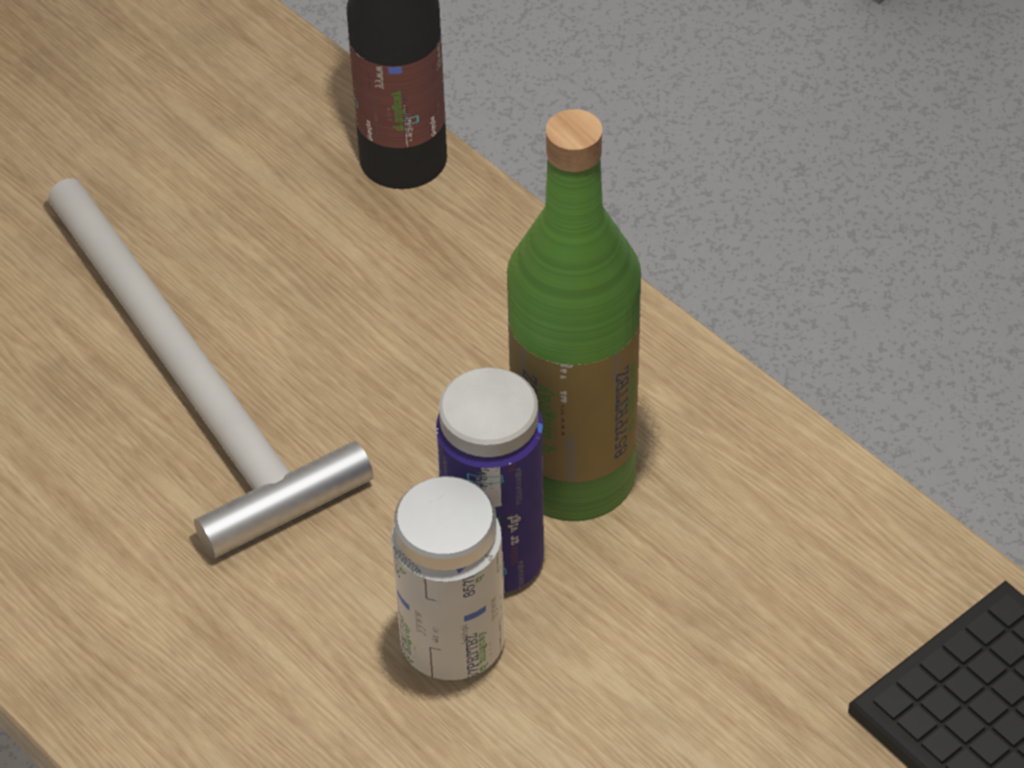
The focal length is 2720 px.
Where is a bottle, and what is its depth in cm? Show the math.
Position in the image: (578, 328)
Opposite edges: (508, 315), (639, 315)
Span in the image = 639 - 508 = 131 px
Actual span: about 7.4 cm
Distance = focal length * actual span / span in the image = 2720 * 7.4 / 131 = 153.6 cm
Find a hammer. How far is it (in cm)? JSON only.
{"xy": [209, 394], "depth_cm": 169.3}
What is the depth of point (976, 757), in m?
1.532
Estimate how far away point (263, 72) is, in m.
1.907
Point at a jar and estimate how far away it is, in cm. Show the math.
Position in the image: (448, 578)
Opposite edges: (395, 582), (502, 574)
Span in the image = sqrt((502 - 395)^2 + (582 - 574)^2) = 107 px
Actual span: about 6.0 cm
Distance = focal length * actual span / span in the image = 2720 * 6.0 / 107 = 152.5 cm
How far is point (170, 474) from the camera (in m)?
1.685
